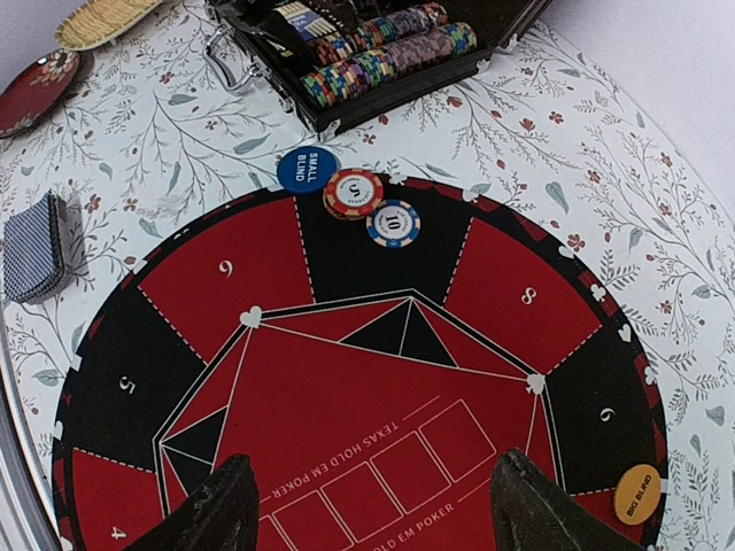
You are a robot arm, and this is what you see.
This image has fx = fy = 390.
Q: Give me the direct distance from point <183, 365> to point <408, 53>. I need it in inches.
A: Approximately 12.3 inches.
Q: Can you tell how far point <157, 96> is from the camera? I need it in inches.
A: Approximately 13.5 inches.
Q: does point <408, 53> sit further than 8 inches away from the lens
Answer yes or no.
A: Yes.
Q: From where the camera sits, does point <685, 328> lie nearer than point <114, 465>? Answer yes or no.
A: No.
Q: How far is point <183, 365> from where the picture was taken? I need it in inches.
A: Approximately 9.7 inches.
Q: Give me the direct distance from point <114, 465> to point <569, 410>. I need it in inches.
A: Approximately 13.0 inches.
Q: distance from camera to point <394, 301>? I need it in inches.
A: Approximately 10.6 inches.
